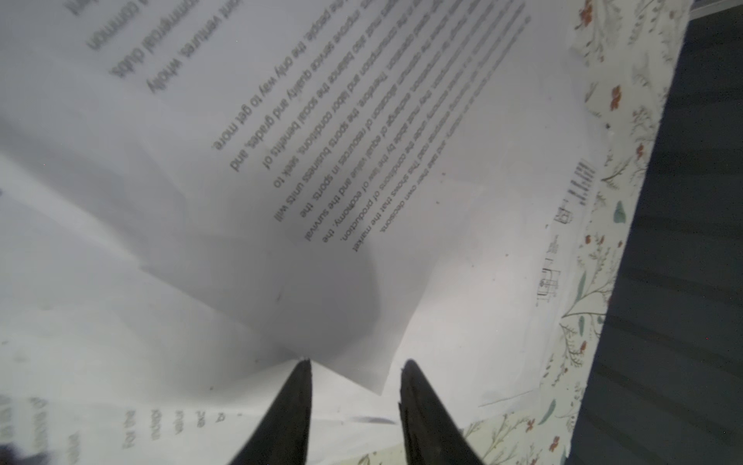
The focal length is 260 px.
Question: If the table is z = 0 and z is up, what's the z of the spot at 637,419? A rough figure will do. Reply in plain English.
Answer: Measured up from the table, the spot at 637,419 is at 3 cm.

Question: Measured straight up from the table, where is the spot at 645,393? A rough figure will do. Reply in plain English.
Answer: The spot at 645,393 is 3 cm above the table.

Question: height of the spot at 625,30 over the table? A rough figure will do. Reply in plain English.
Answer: The spot at 625,30 is 0 cm above the table.

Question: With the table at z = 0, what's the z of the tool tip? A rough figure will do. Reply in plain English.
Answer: To bring its tips level with the table, the hand must descend 2 cm.

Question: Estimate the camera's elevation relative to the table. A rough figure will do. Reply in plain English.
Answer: The camera is 9 cm above the table.

